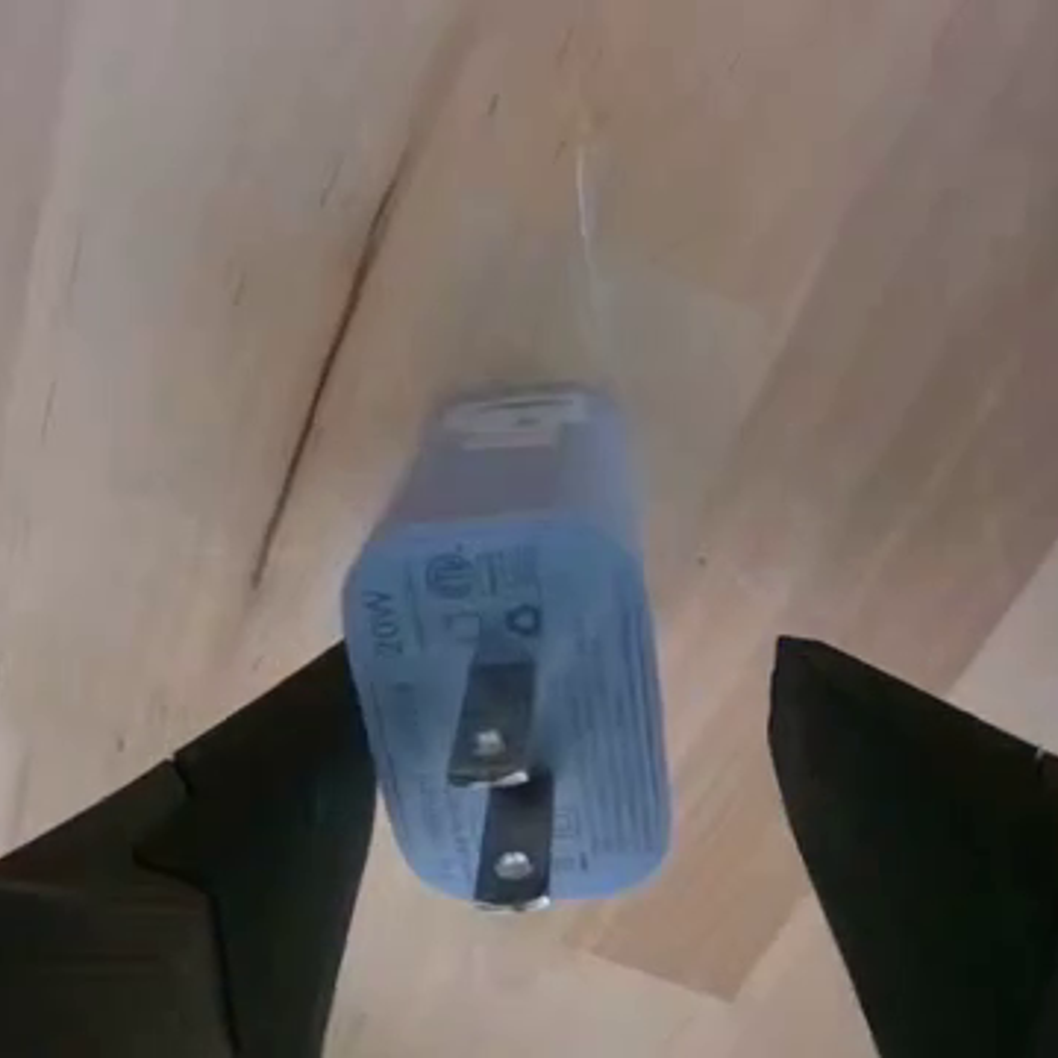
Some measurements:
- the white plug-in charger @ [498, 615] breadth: 27 millimeters
